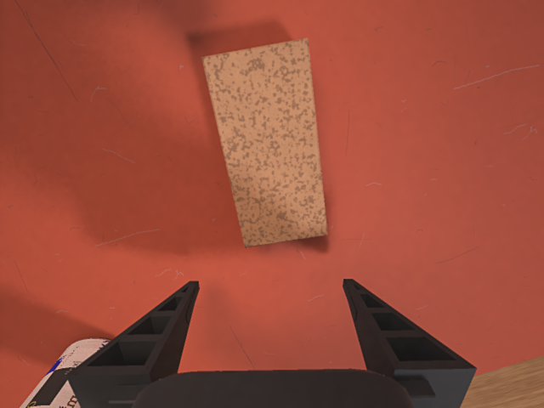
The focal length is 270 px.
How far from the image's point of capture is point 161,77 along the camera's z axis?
0.13 meters

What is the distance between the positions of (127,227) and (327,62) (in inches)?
5.65

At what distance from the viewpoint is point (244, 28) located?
0.418ft

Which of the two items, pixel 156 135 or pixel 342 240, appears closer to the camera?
pixel 156 135

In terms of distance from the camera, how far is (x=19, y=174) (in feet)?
0.49

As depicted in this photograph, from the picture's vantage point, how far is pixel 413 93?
13.9cm

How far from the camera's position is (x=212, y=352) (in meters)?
0.20

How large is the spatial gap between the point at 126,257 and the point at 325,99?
15.1 cm

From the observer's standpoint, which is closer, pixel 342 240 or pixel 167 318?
pixel 167 318

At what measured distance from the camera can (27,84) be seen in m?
0.13

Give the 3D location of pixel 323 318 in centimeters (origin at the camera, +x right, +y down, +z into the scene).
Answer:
(3.6, 8.0, 19.1)

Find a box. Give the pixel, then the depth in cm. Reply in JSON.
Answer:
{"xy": [269, 140], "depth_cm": 12.0}

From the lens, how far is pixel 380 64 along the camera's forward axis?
0.440 ft

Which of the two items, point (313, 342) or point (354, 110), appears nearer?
point (354, 110)

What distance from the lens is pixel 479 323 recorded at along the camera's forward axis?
0.20m

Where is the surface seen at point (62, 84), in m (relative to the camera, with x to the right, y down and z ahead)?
(-0.103, -0.059, 0.135)

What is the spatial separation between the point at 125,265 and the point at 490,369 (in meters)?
0.28

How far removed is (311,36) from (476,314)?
21.1 centimetres
